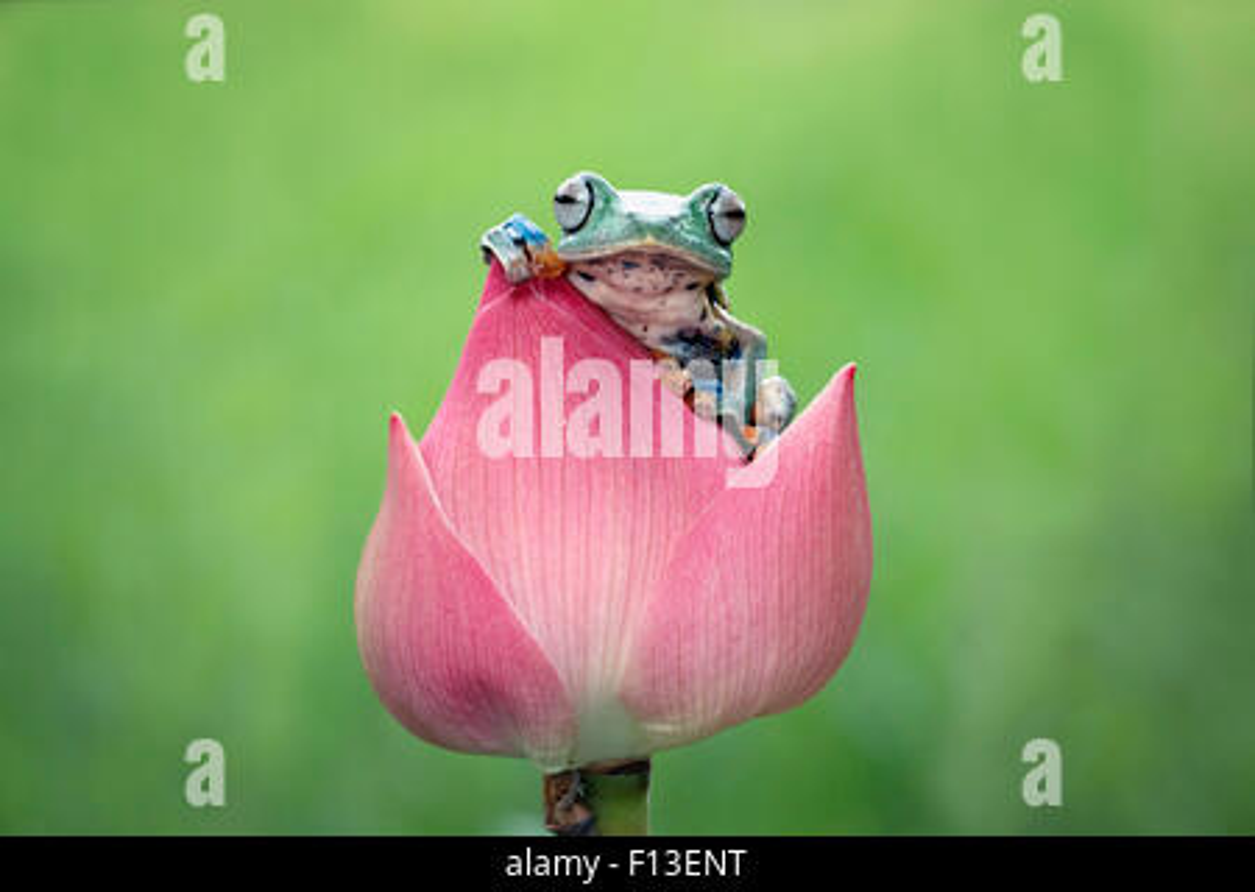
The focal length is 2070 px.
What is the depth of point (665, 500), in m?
0.30
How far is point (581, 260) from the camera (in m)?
0.31
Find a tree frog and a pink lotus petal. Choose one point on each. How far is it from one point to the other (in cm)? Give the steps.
Tree frog: at (659, 291), depth ≈ 31.5 cm
Pink lotus petal: at (567, 497), depth ≈ 30.4 cm
Difference in the image plane ≈ 3.4 cm
Depth difference = 31.5 - 30.4 = 1.1 cm
Straight-line distance = √(difference in the image plane² + depth difference²) = √(3.4² + 1.1²) = 3.6 cm
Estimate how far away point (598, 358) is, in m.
0.31
